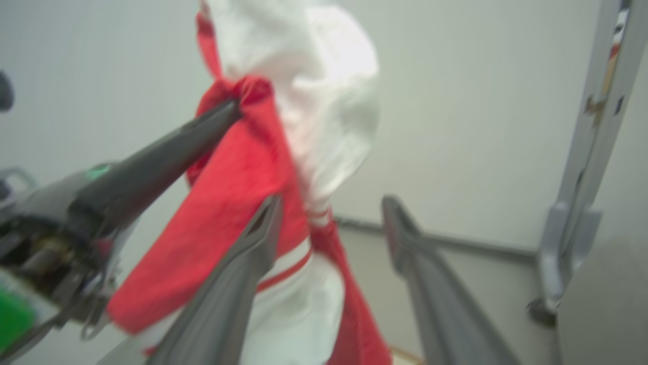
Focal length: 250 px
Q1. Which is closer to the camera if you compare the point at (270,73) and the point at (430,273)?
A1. the point at (430,273)

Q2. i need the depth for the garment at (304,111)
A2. approximately 0.125 metres

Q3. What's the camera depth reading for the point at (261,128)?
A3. approximately 0.124 metres

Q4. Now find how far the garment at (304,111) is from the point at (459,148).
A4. approximately 0.681 metres

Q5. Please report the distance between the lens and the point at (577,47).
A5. approximately 0.485 metres

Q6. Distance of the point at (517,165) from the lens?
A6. approximately 0.629 metres

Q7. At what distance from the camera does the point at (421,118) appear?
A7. approximately 0.701 metres

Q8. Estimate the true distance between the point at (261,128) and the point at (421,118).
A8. approximately 0.671 metres

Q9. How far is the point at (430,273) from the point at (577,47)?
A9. approximately 0.715 metres

